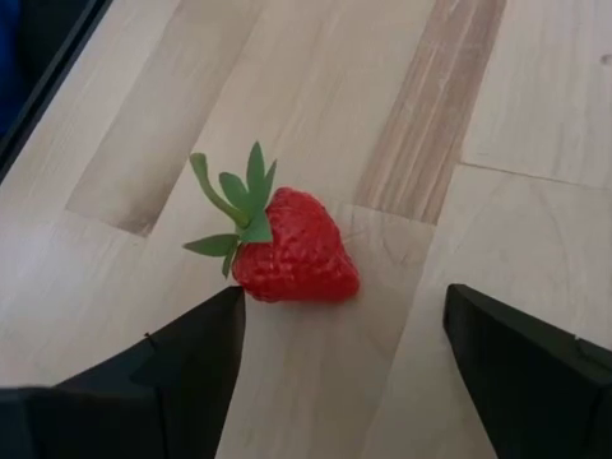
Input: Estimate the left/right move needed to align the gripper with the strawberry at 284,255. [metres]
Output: 0.016 left
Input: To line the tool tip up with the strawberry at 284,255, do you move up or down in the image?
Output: up
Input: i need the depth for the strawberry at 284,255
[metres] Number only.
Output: 0.105
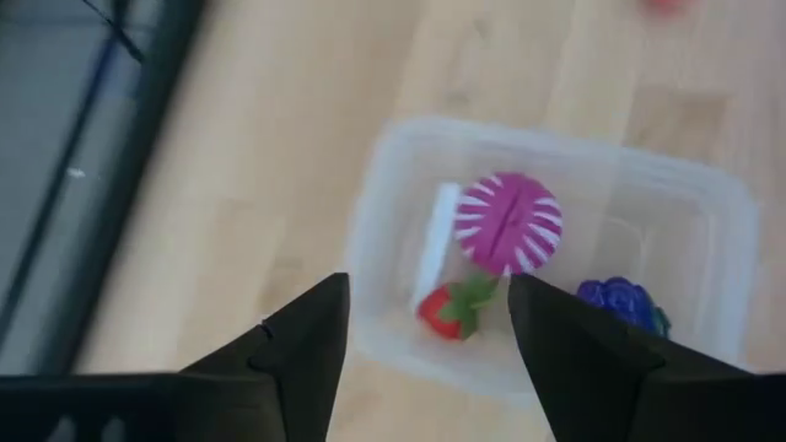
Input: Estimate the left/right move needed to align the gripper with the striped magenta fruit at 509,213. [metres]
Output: 0.045 right
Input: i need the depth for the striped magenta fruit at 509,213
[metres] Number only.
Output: 0.195
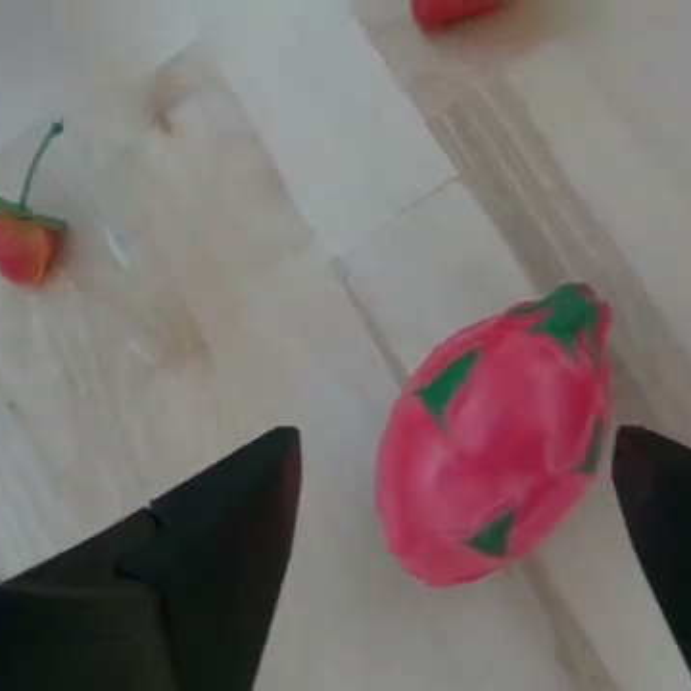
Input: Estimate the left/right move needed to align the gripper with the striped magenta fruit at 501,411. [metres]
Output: 0.009 right
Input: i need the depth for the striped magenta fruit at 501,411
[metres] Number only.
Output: 0.126
